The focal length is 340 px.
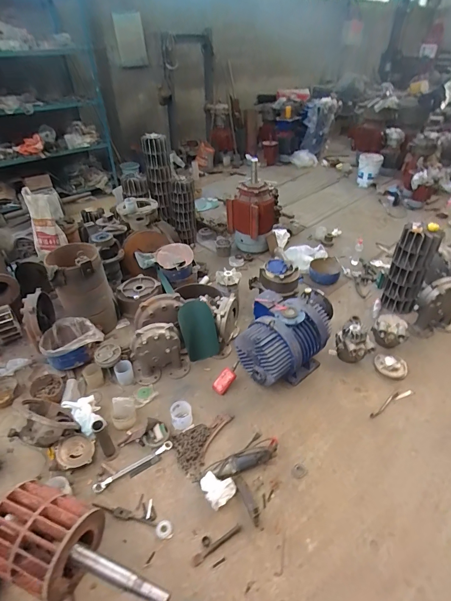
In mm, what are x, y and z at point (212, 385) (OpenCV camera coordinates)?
(-68, 450, 1776)

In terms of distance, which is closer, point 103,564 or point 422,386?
point 103,564

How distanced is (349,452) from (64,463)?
1261 mm

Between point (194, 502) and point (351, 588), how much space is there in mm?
624

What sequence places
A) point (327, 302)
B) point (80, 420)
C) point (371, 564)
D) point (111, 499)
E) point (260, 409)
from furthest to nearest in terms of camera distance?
point (327, 302), point (260, 409), point (80, 420), point (111, 499), point (371, 564)

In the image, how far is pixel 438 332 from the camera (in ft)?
6.97

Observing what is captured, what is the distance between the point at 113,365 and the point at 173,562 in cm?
95.8

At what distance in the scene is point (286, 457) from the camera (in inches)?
59.88

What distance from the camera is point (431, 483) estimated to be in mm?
1403

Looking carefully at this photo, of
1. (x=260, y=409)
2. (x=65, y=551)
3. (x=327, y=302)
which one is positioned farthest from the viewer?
(x=327, y=302)

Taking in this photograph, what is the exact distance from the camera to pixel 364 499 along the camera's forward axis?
1.39 m

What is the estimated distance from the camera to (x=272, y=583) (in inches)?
46.05

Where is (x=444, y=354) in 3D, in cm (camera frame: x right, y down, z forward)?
(128.3, 31.9, 197.3)

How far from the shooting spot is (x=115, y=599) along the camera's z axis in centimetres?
115.9

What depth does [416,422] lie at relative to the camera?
5.297 feet

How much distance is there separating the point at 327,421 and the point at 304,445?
183 mm

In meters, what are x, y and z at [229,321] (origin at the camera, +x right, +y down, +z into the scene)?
(0.020, 0.117, 1.838)

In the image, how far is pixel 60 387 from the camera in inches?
71.21

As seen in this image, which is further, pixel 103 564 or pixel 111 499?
pixel 111 499

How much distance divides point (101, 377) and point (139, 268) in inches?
33.88

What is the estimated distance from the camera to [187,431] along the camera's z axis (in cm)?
158.8

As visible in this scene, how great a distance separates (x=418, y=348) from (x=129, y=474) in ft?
5.64

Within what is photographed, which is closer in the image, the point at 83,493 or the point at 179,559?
the point at 179,559
